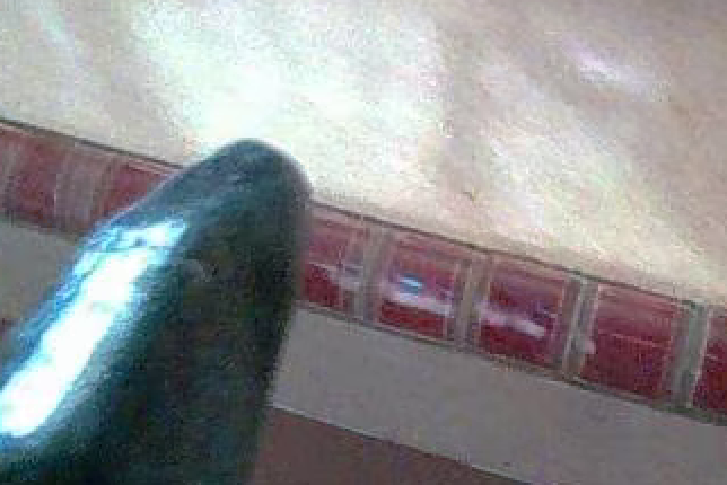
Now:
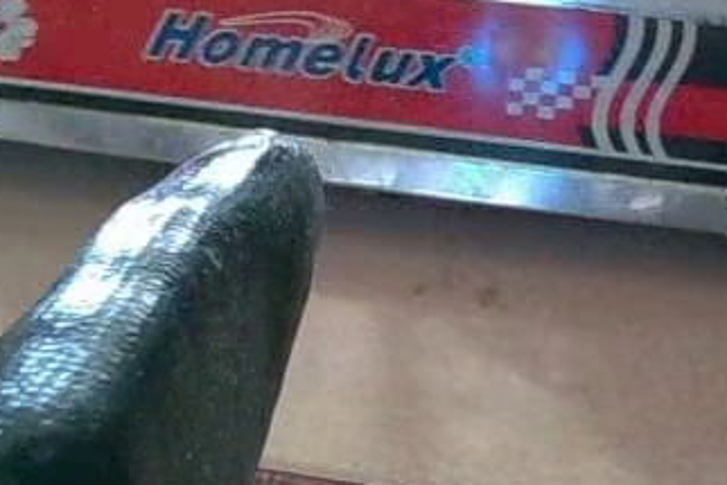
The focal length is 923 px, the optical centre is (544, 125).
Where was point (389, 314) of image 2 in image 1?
out of view
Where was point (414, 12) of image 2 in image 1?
out of view
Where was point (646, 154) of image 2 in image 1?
out of view
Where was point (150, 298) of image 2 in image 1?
on the gripper
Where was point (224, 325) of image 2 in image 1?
on the gripper
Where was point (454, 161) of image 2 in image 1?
out of view
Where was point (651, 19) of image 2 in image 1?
out of view
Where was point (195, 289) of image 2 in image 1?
on the gripper
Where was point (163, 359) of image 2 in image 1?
on the gripper
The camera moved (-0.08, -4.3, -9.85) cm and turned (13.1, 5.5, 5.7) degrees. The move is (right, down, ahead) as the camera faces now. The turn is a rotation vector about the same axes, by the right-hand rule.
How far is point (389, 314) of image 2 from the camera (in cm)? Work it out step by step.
In image 1: out of view, so can't triangulate
Depth ≈ 30.3 cm
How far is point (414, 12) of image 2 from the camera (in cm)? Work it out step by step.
In image 1: out of view, so can't triangulate
Depth ≈ 30.5 cm
